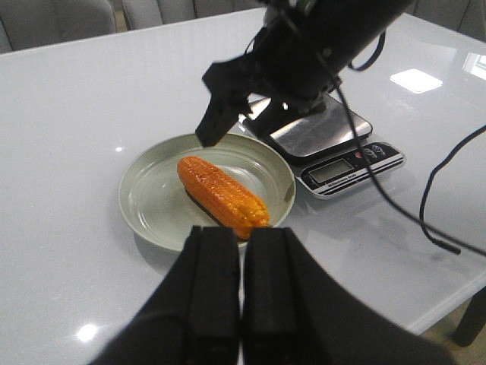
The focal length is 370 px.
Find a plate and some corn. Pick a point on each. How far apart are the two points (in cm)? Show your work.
Plate: at (148, 198), depth: about 42.7 cm
Corn: at (222, 196), depth: about 38.2 cm
Gap across the image: about 8.7 cm
Depth gap = 42.7 - 38.2 = 4.5 cm
Distance = sqrt(gap across the image^2 + depth gap^2) = sqrt(8.7^2 + 4.5^2) = 9.8 cm
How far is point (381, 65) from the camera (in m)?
0.73
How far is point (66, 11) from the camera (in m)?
0.97
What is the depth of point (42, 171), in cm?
48.5
